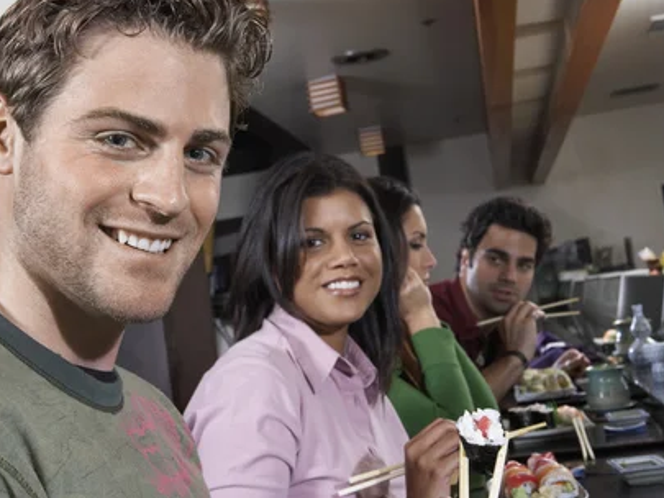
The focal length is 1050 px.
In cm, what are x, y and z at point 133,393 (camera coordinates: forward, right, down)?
(105, -20, 15)

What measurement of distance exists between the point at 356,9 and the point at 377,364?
520 cm

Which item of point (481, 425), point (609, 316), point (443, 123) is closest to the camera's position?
point (481, 425)

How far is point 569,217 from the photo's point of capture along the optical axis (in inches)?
601

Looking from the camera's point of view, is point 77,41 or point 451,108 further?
point 451,108

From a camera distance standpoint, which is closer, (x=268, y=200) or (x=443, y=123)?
(x=268, y=200)

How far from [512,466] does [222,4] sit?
1.58m

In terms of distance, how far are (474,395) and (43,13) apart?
8.70 feet

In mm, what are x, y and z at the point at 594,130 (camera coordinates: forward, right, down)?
(15145, 3720, -1690)

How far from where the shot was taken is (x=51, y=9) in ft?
3.03

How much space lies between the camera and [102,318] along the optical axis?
943mm

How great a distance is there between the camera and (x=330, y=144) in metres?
13.3

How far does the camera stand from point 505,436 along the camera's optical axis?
1605 mm

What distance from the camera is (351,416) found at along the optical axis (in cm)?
210

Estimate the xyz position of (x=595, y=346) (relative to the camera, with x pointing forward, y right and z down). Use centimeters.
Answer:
(650, 160, 59)

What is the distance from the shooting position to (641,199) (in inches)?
595

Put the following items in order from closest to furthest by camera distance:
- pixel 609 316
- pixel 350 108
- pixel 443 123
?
pixel 609 316 < pixel 350 108 < pixel 443 123

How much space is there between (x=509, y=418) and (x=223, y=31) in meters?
2.67

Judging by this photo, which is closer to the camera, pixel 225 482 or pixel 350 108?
pixel 225 482

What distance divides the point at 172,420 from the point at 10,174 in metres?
0.37

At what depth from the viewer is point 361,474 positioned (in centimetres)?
193

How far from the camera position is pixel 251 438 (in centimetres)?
173

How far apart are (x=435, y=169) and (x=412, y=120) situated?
2.85 meters
